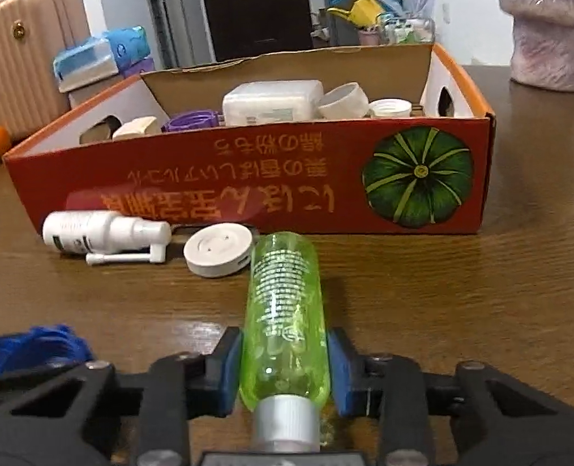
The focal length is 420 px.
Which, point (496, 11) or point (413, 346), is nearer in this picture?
point (413, 346)

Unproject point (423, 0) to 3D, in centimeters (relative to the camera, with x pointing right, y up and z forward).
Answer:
(73.6, 125.9, 194.6)

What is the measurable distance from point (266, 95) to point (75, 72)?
1.063 feet

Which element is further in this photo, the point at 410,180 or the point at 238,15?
the point at 238,15

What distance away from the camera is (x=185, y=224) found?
261mm

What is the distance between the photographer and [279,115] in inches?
14.53

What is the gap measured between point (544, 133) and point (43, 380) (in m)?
0.416

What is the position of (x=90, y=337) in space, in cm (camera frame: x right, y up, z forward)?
(-10.3, -5.5, 20.0)

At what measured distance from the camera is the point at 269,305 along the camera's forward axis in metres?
0.139

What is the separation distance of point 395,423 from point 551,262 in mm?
180

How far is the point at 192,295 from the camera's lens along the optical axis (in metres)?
0.218

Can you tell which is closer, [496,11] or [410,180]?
[410,180]

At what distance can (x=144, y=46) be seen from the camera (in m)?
0.579

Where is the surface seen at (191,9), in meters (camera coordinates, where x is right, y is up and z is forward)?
(-1.026, 2.404, 3.985)

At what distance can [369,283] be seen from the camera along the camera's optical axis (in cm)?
20.7

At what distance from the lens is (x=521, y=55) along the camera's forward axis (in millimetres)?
462

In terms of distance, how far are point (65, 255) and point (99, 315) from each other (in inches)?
3.30

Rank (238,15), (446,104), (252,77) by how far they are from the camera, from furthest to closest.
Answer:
(238,15), (252,77), (446,104)

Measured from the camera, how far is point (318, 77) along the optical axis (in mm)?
404

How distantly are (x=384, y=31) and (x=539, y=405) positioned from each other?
7.206ft

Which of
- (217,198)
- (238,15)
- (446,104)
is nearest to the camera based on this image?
(217,198)

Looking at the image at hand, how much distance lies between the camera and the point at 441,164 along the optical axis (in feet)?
0.665

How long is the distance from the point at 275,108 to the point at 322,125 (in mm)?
178
